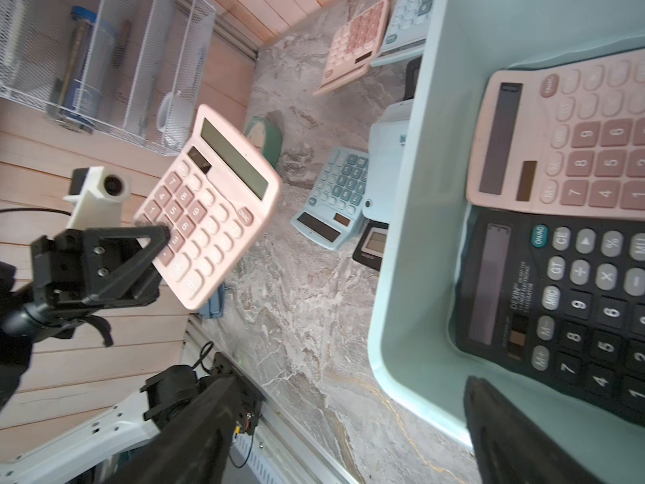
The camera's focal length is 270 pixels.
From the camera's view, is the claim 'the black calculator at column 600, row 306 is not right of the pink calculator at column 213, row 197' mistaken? yes
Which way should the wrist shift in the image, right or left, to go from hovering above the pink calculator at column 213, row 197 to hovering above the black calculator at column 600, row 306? right
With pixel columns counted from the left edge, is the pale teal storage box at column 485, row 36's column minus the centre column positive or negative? positive
